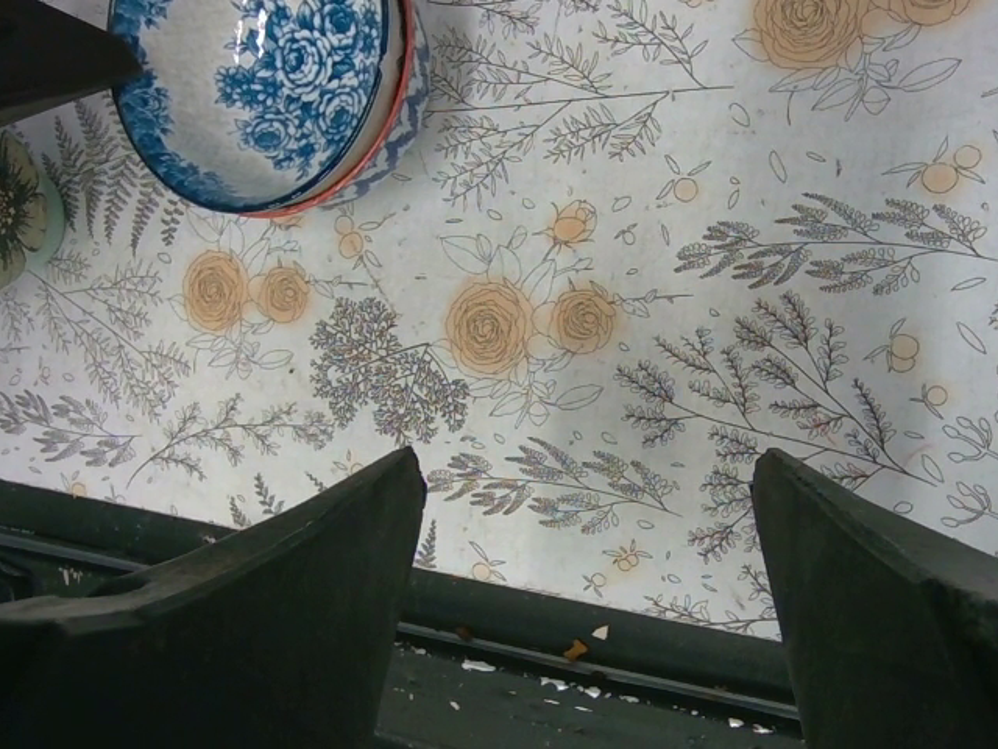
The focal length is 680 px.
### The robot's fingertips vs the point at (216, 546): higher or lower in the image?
higher

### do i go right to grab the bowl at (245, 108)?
no

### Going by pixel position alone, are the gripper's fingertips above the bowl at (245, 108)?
no

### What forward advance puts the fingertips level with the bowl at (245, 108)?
18.2 cm

